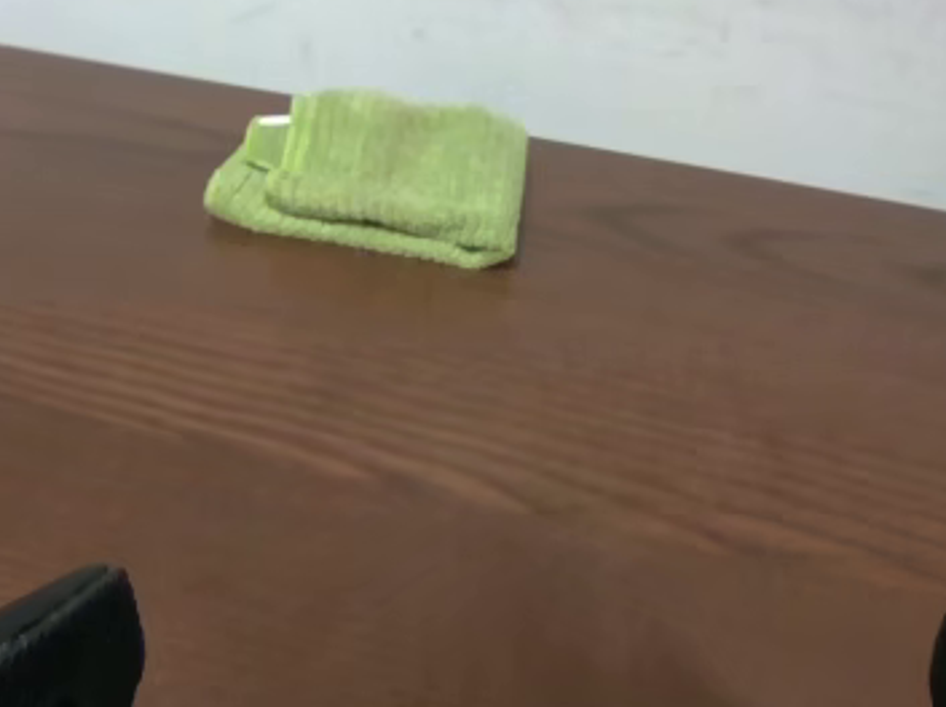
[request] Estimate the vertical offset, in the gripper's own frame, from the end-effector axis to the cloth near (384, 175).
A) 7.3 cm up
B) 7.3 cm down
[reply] B
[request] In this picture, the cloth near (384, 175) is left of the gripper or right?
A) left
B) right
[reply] A
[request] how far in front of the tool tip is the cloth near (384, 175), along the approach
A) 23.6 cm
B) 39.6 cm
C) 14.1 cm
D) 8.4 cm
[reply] B
